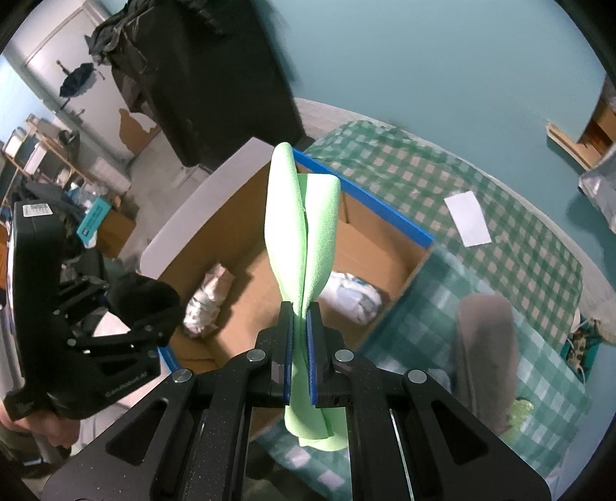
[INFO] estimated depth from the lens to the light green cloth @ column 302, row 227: 0.120 m.
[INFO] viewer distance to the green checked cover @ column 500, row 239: 0.546 m.
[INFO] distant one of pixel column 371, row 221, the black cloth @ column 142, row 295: Pixel column 371, row 221.
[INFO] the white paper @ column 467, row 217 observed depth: 0.596 m.
